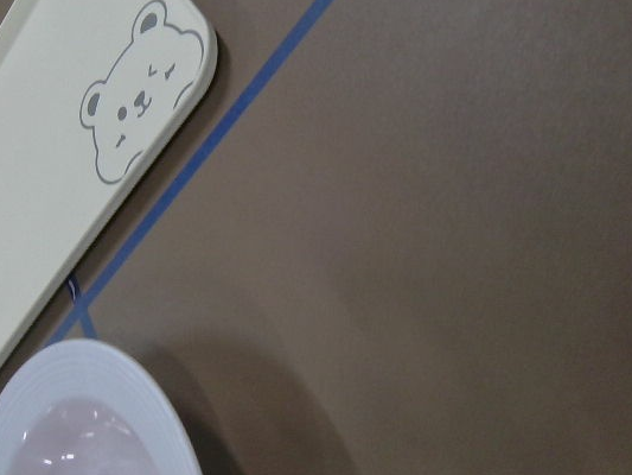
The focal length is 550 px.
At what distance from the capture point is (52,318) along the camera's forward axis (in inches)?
14.64

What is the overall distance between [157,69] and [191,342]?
0.572 feet

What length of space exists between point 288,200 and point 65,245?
0.627 ft

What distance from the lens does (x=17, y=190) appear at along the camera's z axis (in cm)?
43.0

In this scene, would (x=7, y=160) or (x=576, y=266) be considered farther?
(x=7, y=160)

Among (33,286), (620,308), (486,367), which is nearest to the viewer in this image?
(620,308)

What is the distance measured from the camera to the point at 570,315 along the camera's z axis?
0.608 feet

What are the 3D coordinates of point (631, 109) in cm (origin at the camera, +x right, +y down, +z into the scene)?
(10.7, -4.3, 18.4)

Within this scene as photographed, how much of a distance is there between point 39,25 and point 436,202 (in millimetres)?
402

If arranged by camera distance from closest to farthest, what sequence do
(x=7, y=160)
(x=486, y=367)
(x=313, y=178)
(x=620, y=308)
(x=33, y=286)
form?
(x=620, y=308) < (x=486, y=367) < (x=313, y=178) < (x=33, y=286) < (x=7, y=160)

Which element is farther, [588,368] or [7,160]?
[7,160]

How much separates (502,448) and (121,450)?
197 mm

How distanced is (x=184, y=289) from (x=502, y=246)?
0.567 feet

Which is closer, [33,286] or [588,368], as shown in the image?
[588,368]

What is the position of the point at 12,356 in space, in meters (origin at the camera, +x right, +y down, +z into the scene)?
(-0.217, 0.085, 0.394)

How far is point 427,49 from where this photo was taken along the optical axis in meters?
0.235

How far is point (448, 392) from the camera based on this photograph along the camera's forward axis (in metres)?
0.206

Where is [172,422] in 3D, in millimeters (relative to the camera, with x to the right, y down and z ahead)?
(-61, 79, 235)

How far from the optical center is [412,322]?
0.219m

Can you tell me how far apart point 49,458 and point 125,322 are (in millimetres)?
85

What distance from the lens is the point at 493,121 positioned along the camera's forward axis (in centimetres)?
21.3

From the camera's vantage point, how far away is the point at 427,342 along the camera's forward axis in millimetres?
214

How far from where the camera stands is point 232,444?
0.859 ft
